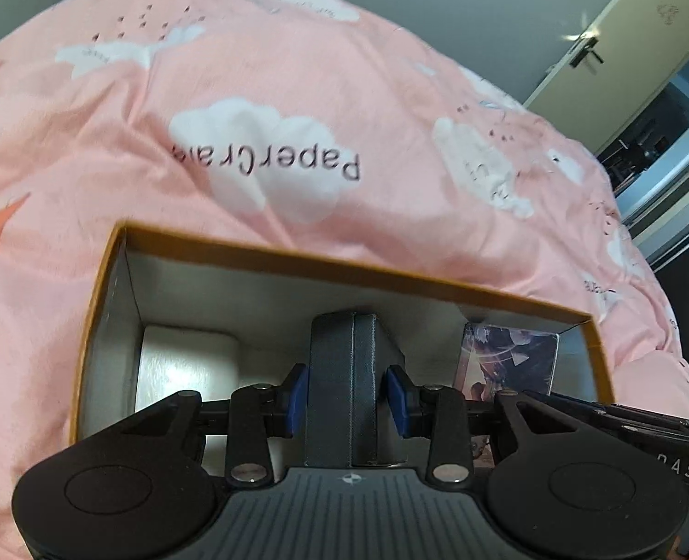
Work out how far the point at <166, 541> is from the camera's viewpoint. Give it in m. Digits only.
0.038
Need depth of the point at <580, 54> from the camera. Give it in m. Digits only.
1.249
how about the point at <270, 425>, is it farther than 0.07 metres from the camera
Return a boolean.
True
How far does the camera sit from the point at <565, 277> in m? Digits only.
0.352
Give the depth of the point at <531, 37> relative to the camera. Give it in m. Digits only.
1.296
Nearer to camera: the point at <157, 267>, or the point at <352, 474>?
point at <352, 474>
